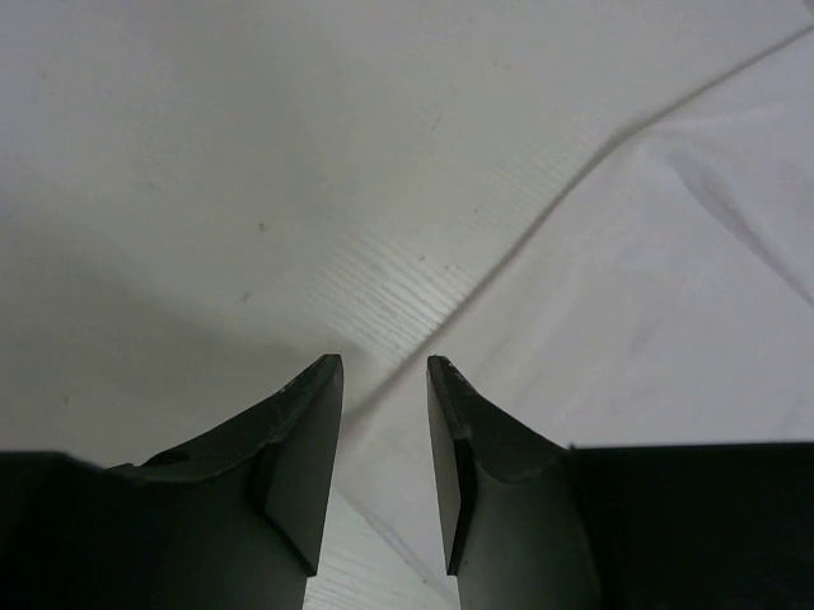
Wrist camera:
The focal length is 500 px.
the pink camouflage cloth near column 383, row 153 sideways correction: No pink camouflage cloth in view
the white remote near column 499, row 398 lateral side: White remote not found
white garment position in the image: column 674, row 292
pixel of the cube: Not in frame
